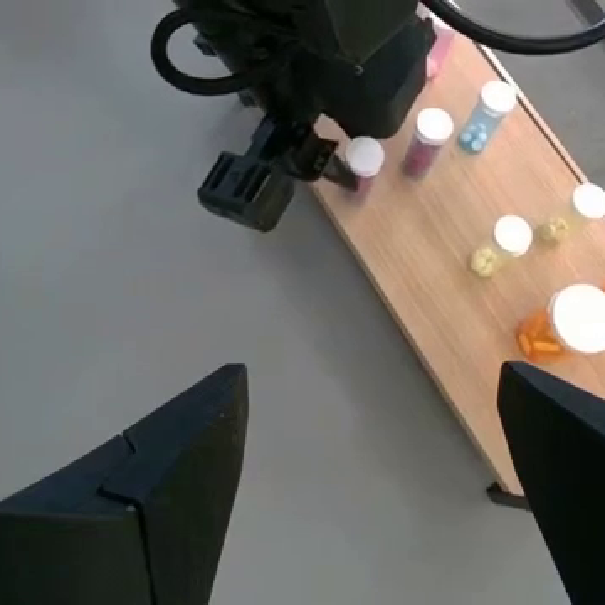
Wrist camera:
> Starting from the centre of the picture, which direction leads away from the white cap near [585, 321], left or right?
left
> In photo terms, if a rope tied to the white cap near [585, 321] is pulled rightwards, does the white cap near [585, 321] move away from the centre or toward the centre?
away from the centre
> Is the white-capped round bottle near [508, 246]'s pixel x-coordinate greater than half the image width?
yes
